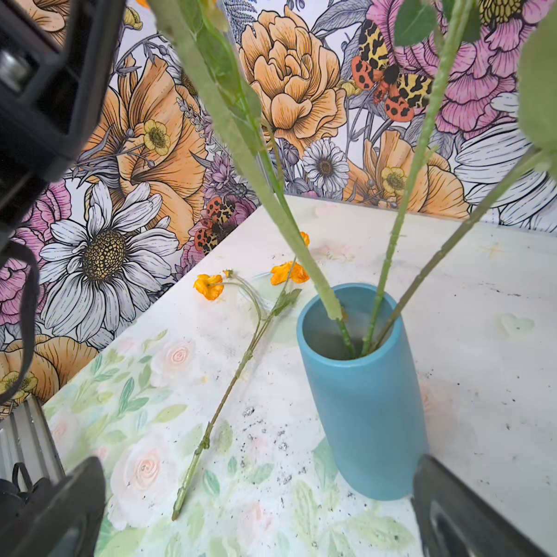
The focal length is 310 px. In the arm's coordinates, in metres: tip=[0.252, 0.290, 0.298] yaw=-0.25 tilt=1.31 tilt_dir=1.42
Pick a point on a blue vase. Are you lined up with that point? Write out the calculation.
Blue vase: pixel (365, 400)
Where the gripper would land if lowered vertically: below the image
Offset right in the image ≈ 0.039 m
Offset up in the image ≈ 0.074 m
Image right, in the arm's axes = (cos(yaw), sin(yaw)) = (cos(-0.25), sin(-0.25)) = (0.969, -0.247)
Image up, in the arm's axes = (-sin(yaw), cos(yaw)) = (0.247, 0.969)
Move = offset right · image right + offset up · image up = 0.039 · (0.969, -0.247) + 0.074 · (0.247, 0.969) = (0.056, 0.062) m
New position = tip + move = (0.252, 0.290) + (0.056, 0.062) = (0.308, 0.352) m
Length of the move = √(0.056² + 0.062²) = 0.084 m
Lined up (within 0.02 m)? 0.084 ≥ 0.02, so no
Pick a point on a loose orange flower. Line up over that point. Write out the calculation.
Loose orange flower: pixel (240, 370)
Where the gripper would land if lowered vertically: below the image
Offset right in the image ≈ -0.130 m
Offset up in the image ≈ 0.250 m
Image right, in the arm's axes = (cos(yaw), sin(yaw)) = (cos(-0.25), sin(-0.25)) = (0.969, -0.247)
Image up, in the arm's axes = (-sin(yaw), cos(yaw)) = (0.247, 0.969)
Move = offset right · image right + offset up · image up = -0.130 · (0.969, -0.247) + 0.250 · (0.247, 0.969) = (-0.064, 0.274) m
New position = tip + move = (0.252, 0.290) + (-0.064, 0.274) = (0.188, 0.564) m
Length of the move = √((-0.064)² + 0.274²) = 0.281 m
Lined up to begin with (within 0.02 m)? 0.281 ≥ 0.02, so no
